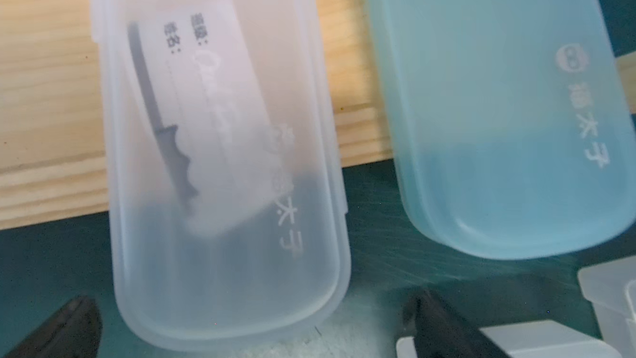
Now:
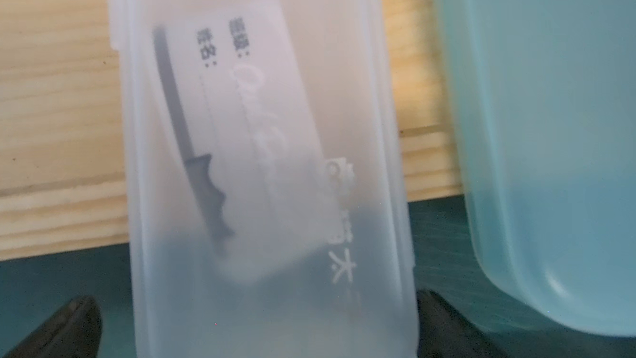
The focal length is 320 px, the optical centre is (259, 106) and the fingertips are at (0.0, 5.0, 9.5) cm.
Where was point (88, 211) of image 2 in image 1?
[73, 184]
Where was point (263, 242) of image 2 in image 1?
[223, 198]
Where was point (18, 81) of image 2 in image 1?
[9, 75]
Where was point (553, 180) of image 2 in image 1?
[454, 138]
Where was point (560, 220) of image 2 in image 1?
[462, 170]
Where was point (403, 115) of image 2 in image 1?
[343, 95]
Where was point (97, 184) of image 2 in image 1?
[80, 161]
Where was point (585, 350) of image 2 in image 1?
[508, 294]
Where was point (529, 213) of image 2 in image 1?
[437, 165]
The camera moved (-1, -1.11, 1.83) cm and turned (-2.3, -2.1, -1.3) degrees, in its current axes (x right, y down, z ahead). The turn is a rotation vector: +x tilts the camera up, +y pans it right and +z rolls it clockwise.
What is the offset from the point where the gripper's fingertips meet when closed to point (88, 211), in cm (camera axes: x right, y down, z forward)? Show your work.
In image 1: (73, 184)
Lens distortion: small
Corrected for the turn = (73, 184) rotated by (2.3, 2.1, 1.3) degrees = (88, 165)
Parallax in y = 165 − 211 = -46 px
Pixels from centre = 165 − 106 = 59 px
Depth = (focal length × move down − pixels from centre × move ahead) / parallax = (320 × (-1.11) − 59 × 1.83) / (-46) = (-355.2 − 107.97) / (-46) = -463.17 / (-46) = 10.1 cm
Right of the camera ≈ -5.4 cm
Down from the camera ≈ 3.1 cm
From the fingertips = (right, down, depth) − fingertips = (-5.4, 3.1, 10.1) − (0.0, 5.0, 9.5) = (-5.4, -1.9, 0.6) cm
Between the fingers? no
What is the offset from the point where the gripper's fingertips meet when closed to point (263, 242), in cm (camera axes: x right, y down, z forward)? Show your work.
In image 1: (223, 198)
Lens distortion: small
Corrected for the turn = (223, 198) rotated by (2.3, 2.1, 1.3) degrees = (233, 183)
Parallax in y = 183 − 242 = -59 px
Pixels from centre = 183 − 106 = 77 px
Depth = (focal length × move down − pixels from centre × move ahead) / parallax = (320 × (-1.11) − 77 × 1.83) / (-59) = (-355.2 − 140.91) / (-59) = -496.11 / (-59) = 8.4 cm
Right of the camera ≈ 0.1 cm
Down from the camera ≈ 3.3 cm
From the fingertips = (right, down, depth) − fingertips = (0.1, 3.3, 8.4) − (0.0, 5.0, 9.5) = (0.1, -1.7, -1.1) cm
Between the fingers? no
